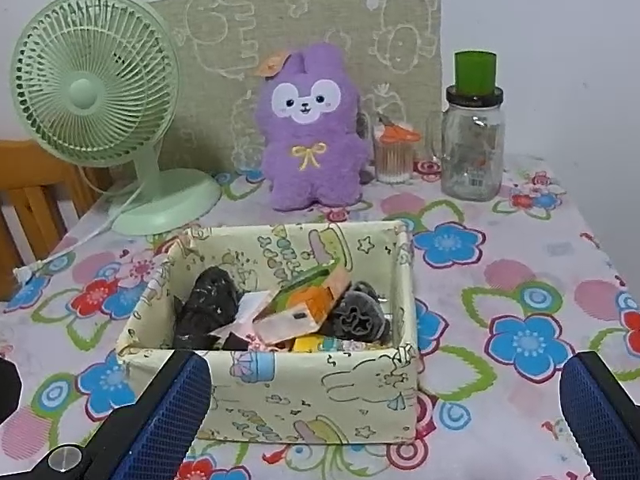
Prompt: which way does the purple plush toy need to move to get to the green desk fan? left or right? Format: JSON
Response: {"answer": "left"}

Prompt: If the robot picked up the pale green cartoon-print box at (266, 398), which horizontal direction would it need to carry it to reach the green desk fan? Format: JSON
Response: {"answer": "left"}

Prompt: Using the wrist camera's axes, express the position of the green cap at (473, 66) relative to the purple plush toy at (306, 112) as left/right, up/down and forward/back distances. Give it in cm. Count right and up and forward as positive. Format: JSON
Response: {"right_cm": 20.5, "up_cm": 4.5, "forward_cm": -5.4}

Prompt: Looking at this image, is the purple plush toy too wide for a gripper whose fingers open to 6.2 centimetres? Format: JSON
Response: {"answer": true}

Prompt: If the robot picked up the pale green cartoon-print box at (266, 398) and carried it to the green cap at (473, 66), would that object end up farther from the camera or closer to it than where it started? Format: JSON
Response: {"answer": "farther"}

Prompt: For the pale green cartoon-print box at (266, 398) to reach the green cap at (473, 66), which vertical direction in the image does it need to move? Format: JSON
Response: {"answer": "up"}

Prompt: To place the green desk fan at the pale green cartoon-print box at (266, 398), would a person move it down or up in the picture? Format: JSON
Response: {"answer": "down"}

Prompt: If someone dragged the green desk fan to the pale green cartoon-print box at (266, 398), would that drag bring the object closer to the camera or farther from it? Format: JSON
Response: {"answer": "closer"}

